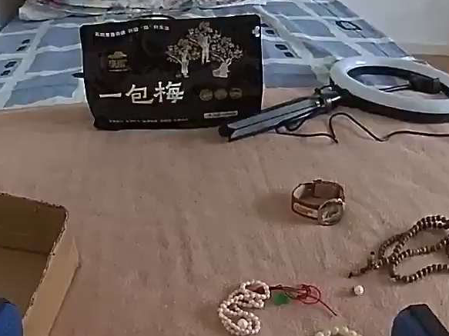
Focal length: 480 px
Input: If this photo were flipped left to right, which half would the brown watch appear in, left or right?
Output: Left
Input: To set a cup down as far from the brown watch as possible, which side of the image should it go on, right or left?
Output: Left
